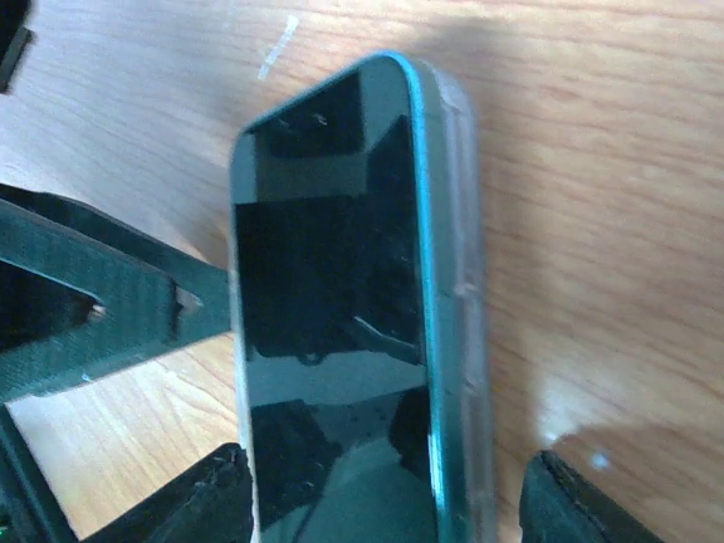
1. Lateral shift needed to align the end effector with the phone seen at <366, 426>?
0.5 centimetres left
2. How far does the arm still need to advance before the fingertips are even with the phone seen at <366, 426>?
0.7 centimetres
